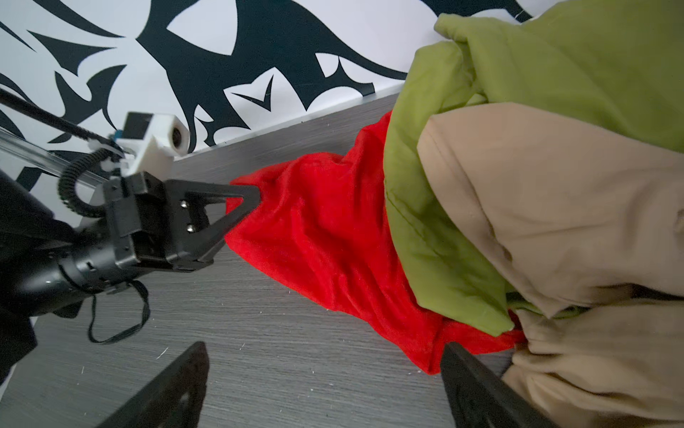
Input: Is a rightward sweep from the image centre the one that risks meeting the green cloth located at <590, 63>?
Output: yes
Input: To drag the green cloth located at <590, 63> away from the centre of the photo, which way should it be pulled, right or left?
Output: right
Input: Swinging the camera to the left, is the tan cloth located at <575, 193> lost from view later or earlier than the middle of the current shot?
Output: earlier
